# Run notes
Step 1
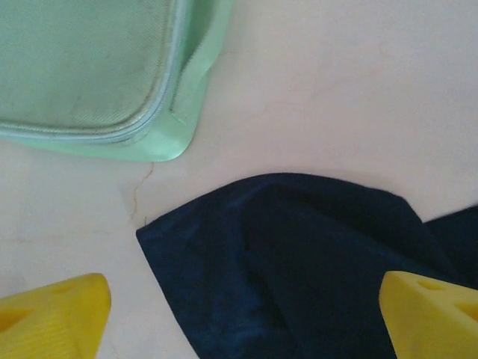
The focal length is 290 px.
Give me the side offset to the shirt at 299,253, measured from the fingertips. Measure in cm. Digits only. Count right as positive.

4.7

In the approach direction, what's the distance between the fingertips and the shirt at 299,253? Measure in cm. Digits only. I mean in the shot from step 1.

12.4

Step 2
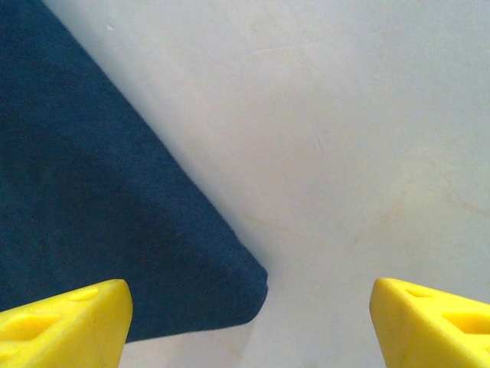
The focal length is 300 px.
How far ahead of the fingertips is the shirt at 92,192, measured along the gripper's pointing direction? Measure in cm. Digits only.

4.9

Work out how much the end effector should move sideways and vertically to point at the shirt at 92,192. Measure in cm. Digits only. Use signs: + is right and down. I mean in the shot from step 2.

[-7.0, -1.1]

